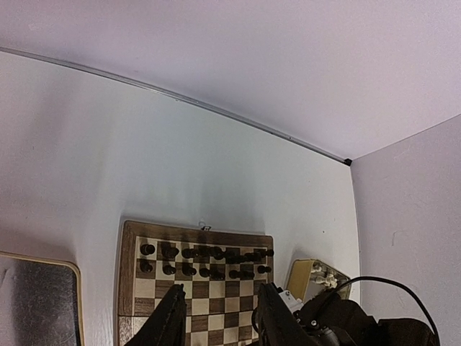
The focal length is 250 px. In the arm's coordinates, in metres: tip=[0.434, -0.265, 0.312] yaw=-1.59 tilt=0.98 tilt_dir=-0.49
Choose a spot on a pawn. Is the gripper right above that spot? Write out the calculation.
Pawn: pixel (168, 270)
Going straight down, the gripper lands at: (111, 267)
Gap right in the image ≈ 0.082 m
Gap up in the image ≈ 0.004 m
Image right, in the arm's axes = (cos(yaw), sin(yaw)) = (cos(-1.59), sin(-1.59)) = (-0.019, -1.000)
Image up, in the arm's axes = (-sin(yaw), cos(yaw)) = (1.000, -0.019)
Move = gap right × image right + gap up × image up = 0.082 × (-0.019, -1.000) + 0.004 × (1.000, -0.019) = (0.002, -0.082) m
New position = tip + move = (0.434, -0.265) + (0.002, -0.082) = (0.436, -0.347) m
Length of the move = √(0.002² + (-0.082)²) = 0.082 m
Lined up (within 0.02 m)? 0.082 ≥ 0.02, so no
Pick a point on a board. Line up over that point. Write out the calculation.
Board: pixel (221, 305)
Going straight down, the gripper lands at: (111, 267)
Gap right in the image ≈ 0.179 m
Gap up in the image ≈ -0.059 m
Image right, in the arm's axes = (cos(yaw), sin(yaw)) = (cos(-1.59), sin(-1.59)) = (-0.019, -1.000)
Image up, in the arm's axes = (-sin(yaw), cos(yaw)) = (1.000, -0.019)
Move = gap right × image right + gap up × image up = 0.179 × (-0.019, -1.000) + (-0.059) × (1.000, -0.019) = (-0.062, -0.178) m
New position = tip + move = (0.434, -0.265) + (-0.062, -0.178) = (0.372, -0.443) m
Length of the move = √((-0.062)² + (-0.178)²) = 0.188 m
Lined up before the move (within 0.02 m)? 0.188 ≥ 0.02, so no
